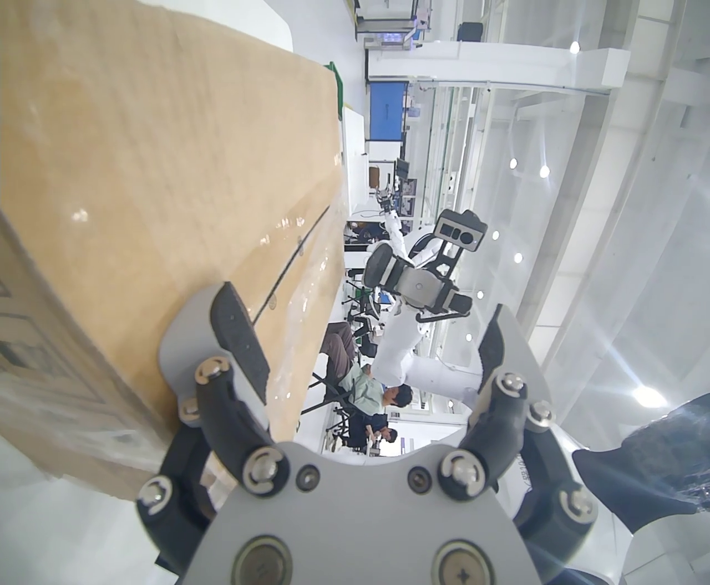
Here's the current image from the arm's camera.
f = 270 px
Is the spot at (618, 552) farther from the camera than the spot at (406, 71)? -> Nope.
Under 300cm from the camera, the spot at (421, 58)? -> Nope.
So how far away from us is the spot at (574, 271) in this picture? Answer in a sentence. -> In this image, the depth of the spot at (574, 271) is roughly 472cm.
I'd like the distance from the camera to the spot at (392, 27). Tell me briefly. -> The camera is separated from the spot at (392, 27) by 389cm.
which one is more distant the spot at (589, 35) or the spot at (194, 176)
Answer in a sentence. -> Between the spot at (589, 35) and the spot at (194, 176), the object deeper in the scene is the spot at (589, 35).
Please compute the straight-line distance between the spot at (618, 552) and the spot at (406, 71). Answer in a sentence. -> Measured point to point, the spot at (618, 552) and the spot at (406, 71) are 578cm apart.
